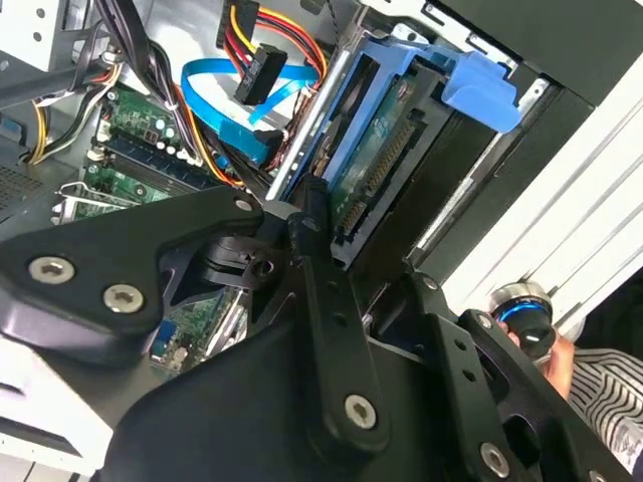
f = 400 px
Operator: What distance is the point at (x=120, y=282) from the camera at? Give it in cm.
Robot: I'd estimate 6.9 centimeters.
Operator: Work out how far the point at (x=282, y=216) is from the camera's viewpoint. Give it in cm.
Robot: Looks like 11.9 centimeters.
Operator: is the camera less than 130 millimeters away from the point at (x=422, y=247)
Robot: nope
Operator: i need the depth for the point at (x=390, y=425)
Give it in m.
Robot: The camera is 0.064 meters from the point at (x=390, y=425).
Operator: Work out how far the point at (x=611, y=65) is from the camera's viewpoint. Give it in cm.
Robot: It's roughly 15.9 centimeters from the lens.
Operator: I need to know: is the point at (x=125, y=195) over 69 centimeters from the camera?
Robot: nope
